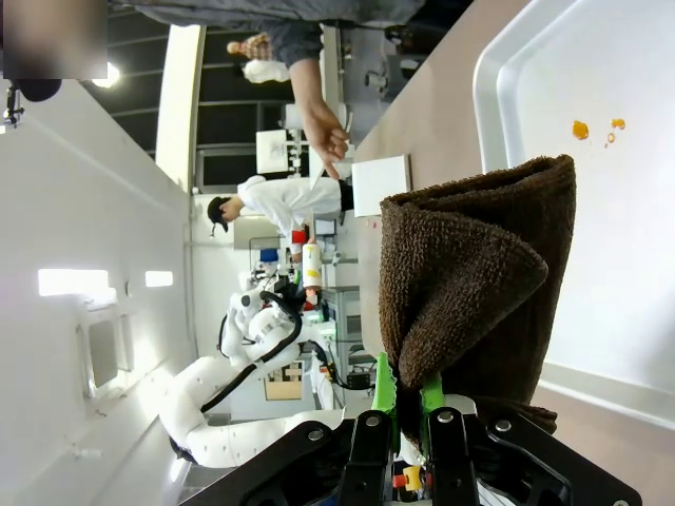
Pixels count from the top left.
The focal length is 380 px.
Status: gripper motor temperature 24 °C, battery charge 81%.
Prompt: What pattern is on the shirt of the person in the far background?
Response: A plaid pattern

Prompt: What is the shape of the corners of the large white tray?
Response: The corners of the tray are rounded.

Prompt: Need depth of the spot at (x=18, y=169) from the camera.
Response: 1.60m

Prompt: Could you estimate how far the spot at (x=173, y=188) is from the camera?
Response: 4.84m

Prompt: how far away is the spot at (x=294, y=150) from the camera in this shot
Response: 4.90m

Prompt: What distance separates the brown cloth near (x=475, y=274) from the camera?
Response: 0.12m

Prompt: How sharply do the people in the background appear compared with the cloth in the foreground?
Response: The people in the background appear less sharp and less detailed than the cloth.

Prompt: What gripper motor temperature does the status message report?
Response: 24 °C

